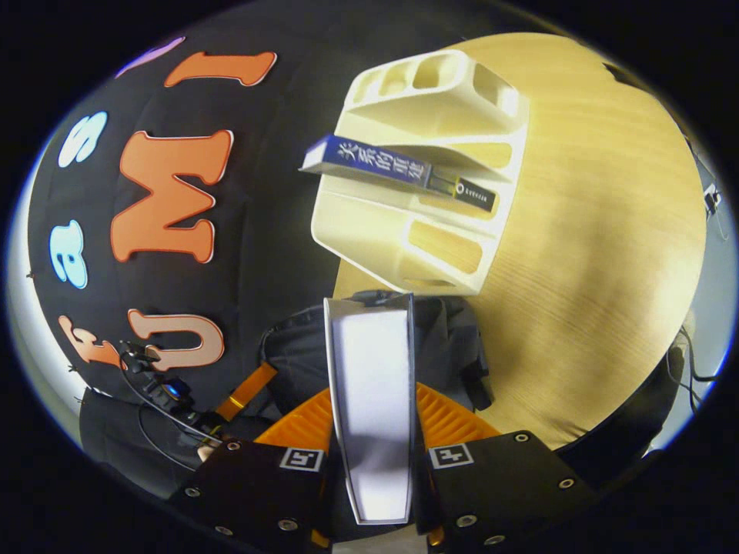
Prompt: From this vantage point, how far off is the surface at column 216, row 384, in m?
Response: That's 0.683m.

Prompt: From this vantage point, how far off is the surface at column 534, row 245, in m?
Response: That's 0.273m.

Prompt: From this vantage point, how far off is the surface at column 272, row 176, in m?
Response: That's 0.513m.

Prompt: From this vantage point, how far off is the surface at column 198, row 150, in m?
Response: That's 0.373m.

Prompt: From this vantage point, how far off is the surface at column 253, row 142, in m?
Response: That's 0.441m.

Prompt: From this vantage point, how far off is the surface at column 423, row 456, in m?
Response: That's 0.067m.

